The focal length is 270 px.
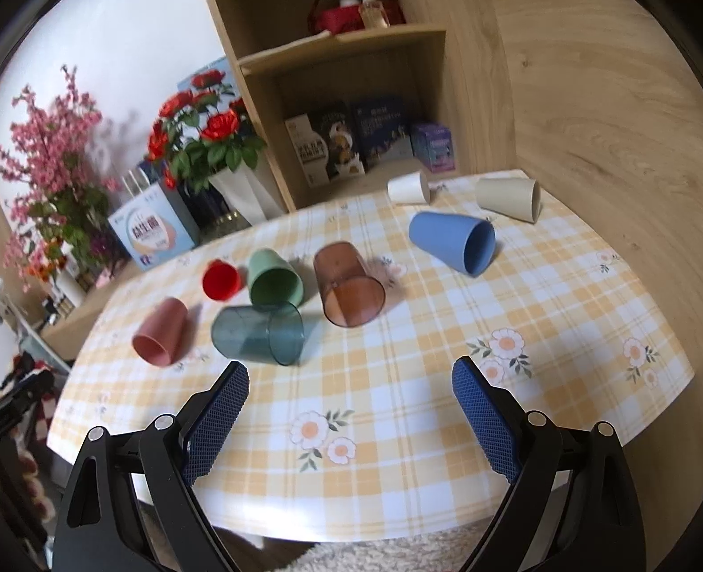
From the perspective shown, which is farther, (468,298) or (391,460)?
(468,298)

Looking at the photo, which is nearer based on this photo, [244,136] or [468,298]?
[468,298]

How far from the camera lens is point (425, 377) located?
9.86 inches

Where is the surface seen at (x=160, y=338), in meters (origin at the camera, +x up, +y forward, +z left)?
(-0.075, 0.327, 0.278)

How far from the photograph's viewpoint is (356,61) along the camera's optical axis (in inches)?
25.19

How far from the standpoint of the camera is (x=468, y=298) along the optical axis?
0.307 meters

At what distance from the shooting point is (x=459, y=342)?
26.8 centimetres

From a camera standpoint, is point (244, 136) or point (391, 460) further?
point (244, 136)

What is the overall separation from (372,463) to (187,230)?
0.795m

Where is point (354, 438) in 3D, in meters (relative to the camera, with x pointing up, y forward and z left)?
(-0.137, 0.222, -0.003)

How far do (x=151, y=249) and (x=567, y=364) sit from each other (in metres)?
1.034

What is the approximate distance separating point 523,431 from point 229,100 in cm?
75.8

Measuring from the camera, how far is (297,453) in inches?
8.69

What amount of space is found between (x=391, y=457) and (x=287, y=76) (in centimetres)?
94.7

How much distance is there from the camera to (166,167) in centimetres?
48.8

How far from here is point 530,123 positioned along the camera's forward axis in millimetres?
408

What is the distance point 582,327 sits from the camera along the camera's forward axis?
0.225 m
